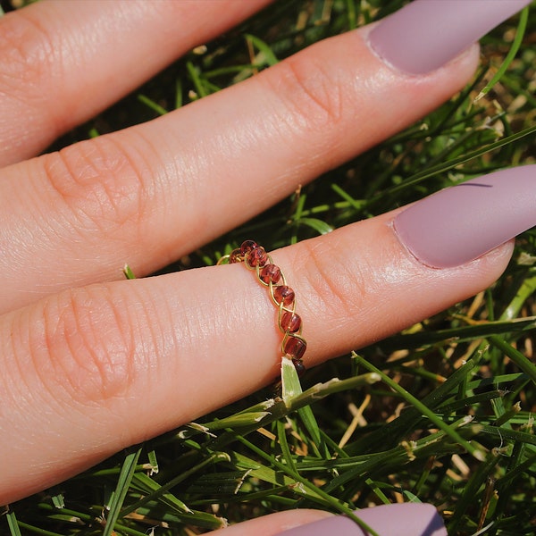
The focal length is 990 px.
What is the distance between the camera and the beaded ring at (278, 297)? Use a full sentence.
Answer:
The image puts the beaded ring at (278, 297) at a depth of 11.8cm.
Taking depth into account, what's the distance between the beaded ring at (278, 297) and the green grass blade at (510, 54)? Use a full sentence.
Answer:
As the crow flies, the beaded ring at (278, 297) to the green grass blade at (510, 54) is 4.9cm.
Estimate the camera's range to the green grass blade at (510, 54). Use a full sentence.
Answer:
The camera is separated from the green grass blade at (510, 54) by 13.5cm.
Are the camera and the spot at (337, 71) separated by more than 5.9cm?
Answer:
yes
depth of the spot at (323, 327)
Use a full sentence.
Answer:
The distance between the lens and the spot at (323, 327) is 11.8cm.
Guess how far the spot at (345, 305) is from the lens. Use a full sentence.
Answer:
The camera depth at the spot at (345, 305) is 11.8cm.
